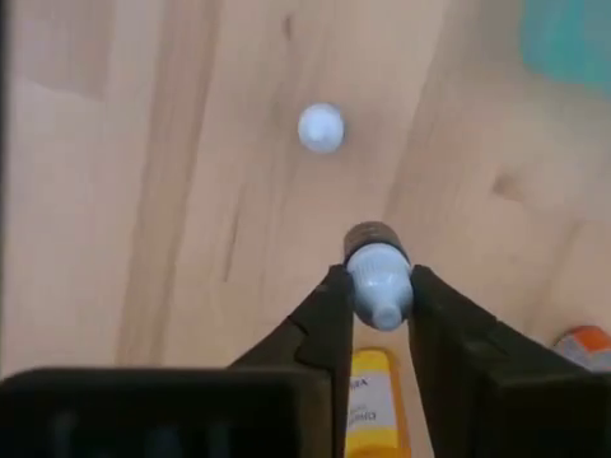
[request] I need to know if the spot at pixel (43, 88) is closer than 49 centimeters to the camera. Yes or no?
[reply] yes
[request] Who's farther from the camera here, the spot at pixel (339, 346) or the spot at pixel (84, 361)? Tell me briefly.
[reply] The spot at pixel (84, 361) is deeper.
[request] Determine whether the spot at pixel (307, 85) is positioned at a distance of less than 30 centimeters from the camera. Yes or no?
[reply] yes
[request] At what distance from the camera does the spot at pixel (480, 169) appear? Tell me briefly.
[reply] I'd say 18.7 centimeters.
[request] What's the z-distance of the spot at pixel (94, 85) from the camera? Tell me briefly.
[reply] 19.5 centimeters, roughly.
